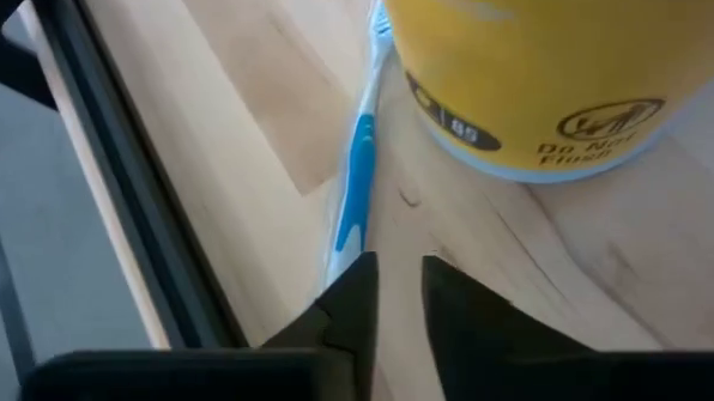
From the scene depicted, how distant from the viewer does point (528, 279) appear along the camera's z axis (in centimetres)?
13.8

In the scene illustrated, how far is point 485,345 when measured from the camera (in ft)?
0.202

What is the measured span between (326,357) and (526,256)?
0.121 metres

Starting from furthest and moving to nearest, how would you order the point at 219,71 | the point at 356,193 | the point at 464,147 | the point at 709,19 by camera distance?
the point at 219,71
the point at 356,193
the point at 464,147
the point at 709,19

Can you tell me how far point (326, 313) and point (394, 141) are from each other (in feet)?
0.342

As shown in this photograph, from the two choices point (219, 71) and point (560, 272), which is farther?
point (219, 71)

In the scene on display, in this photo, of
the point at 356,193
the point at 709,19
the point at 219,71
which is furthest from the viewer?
the point at 219,71

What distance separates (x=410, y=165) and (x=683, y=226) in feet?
0.319

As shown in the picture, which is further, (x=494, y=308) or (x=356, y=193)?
(x=356, y=193)

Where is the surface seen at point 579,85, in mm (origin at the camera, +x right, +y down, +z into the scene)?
(48, -25, 82)

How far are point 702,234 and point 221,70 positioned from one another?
0.210 metres

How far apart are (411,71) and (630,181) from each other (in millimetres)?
91

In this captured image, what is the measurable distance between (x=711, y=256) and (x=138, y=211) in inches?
8.77

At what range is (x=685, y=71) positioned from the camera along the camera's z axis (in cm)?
7.9

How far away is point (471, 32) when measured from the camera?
7.8cm

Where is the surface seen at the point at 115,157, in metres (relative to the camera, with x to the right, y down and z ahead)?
(-0.115, -0.021, 0.186)

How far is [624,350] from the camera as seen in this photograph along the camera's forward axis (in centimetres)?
12.6

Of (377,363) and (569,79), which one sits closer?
(569,79)

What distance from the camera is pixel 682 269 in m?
0.126

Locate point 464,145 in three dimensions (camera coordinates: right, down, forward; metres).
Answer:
(0.037, -0.019, 0.132)

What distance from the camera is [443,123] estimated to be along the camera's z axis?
0.415 ft

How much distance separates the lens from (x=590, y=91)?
0.083m

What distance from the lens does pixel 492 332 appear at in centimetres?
6.3
